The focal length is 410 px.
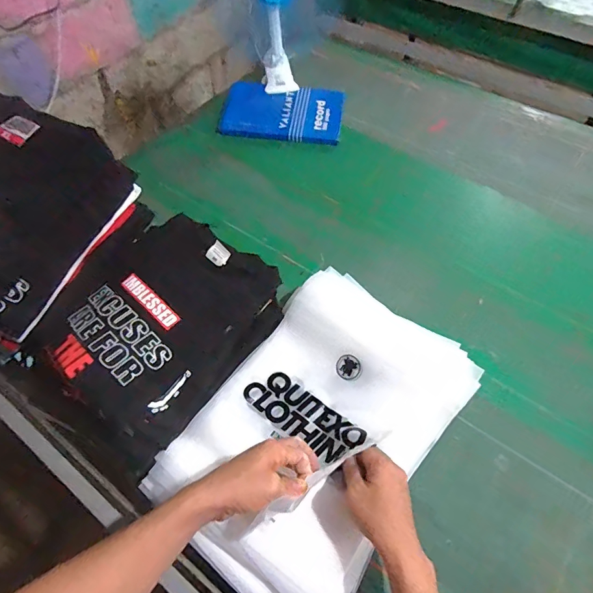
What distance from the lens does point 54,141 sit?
0.547m

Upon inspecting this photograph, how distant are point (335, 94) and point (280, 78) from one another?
149 mm

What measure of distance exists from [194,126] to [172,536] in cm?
92.2

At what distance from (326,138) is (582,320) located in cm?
66.8

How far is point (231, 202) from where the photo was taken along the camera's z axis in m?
0.873

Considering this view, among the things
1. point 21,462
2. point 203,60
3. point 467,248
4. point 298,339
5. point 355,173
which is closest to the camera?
point 298,339

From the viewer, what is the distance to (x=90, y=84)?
5.230ft

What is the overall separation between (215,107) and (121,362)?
0.804 metres

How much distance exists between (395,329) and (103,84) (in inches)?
65.63

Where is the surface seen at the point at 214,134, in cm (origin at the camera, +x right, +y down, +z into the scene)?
(-20.1, -39.5, 99.4)

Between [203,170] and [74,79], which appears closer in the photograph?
[203,170]

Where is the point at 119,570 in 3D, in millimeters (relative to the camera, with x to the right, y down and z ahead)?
(-161, 251, 372)

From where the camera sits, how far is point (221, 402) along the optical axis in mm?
578

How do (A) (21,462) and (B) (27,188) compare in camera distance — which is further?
(A) (21,462)

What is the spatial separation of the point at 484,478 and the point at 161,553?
1.397ft

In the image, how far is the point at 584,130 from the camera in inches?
41.70

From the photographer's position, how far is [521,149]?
3.285 ft

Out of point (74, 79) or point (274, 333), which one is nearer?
point (274, 333)

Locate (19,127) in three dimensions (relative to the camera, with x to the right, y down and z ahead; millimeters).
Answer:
(-370, -225, 543)

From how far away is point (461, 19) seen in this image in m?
1.711

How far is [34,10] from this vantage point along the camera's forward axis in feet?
4.705

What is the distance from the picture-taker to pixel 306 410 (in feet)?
1.908

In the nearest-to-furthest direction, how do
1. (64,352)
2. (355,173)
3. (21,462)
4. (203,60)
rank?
(64,352), (355,173), (21,462), (203,60)
